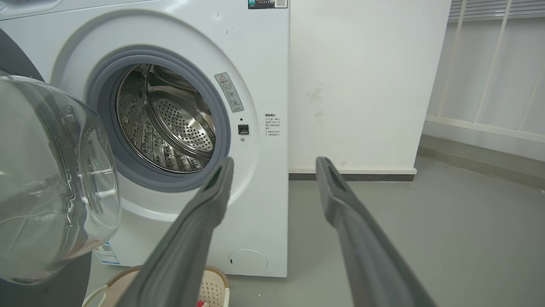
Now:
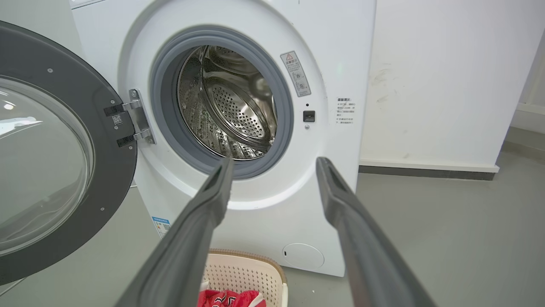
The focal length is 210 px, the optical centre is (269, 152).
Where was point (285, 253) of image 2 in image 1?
[231, 261]
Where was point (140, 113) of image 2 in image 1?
[74, 128]
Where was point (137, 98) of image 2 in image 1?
[71, 112]
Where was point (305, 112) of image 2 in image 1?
[239, 126]
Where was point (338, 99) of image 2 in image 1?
[265, 115]
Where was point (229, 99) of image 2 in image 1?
[176, 113]
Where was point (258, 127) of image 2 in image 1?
[206, 140]
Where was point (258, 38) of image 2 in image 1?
[193, 60]
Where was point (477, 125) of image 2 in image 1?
[396, 135]
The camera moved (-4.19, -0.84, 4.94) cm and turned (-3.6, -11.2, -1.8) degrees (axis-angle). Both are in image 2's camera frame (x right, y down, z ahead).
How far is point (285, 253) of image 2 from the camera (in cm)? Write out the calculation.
Same point in image 1: (231, 261)
Lens distortion: small
Without the rotation = (231, 261) rotated by (3.6, 11.2, 1.8) degrees = (270, 243)
Disparity in x = 270 - 285 = -15 px
Pixels from centre = 270 - 269 = 1 px
Depth = (focal length × move right - pixels from centre × move ahead) / disparity = (210 × (-4.19) - 1 × 4.94) / (-15) = (-879.9 - 4.94) / (-15) = -884.84 / (-15) = 59.0 cm
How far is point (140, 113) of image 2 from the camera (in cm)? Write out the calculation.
Same point in image 1: (74, 128)
Lens distortion: too large to triangulate
Estimated depth ≈ 51.4 cm
